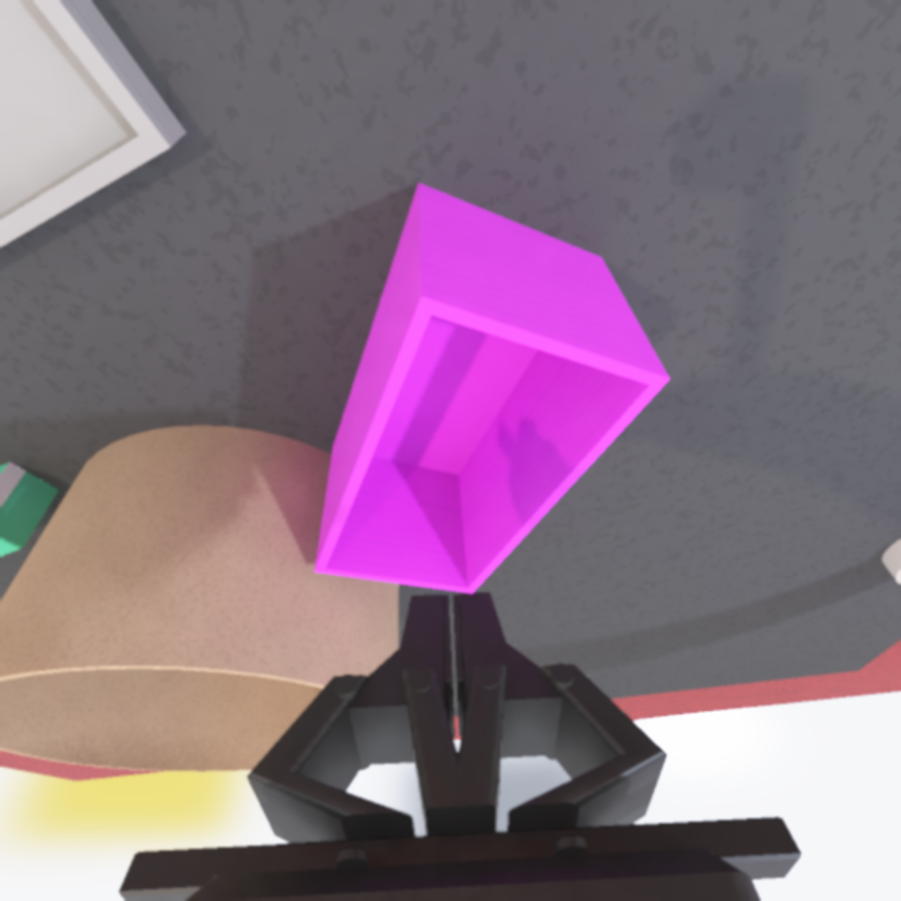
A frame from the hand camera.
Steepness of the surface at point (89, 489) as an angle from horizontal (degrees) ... 89
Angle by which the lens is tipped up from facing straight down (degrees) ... 48
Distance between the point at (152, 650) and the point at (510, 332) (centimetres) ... 16.8
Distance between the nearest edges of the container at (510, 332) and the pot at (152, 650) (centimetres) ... 0.5
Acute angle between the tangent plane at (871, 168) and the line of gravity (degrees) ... 90
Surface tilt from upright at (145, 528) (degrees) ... 0
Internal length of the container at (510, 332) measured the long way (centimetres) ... 13.7
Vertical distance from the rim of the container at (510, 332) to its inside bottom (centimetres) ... 7.2
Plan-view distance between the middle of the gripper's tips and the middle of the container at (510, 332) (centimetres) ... 2.0
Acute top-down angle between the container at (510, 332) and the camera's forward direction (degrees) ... 25
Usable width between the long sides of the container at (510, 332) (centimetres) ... 7.0
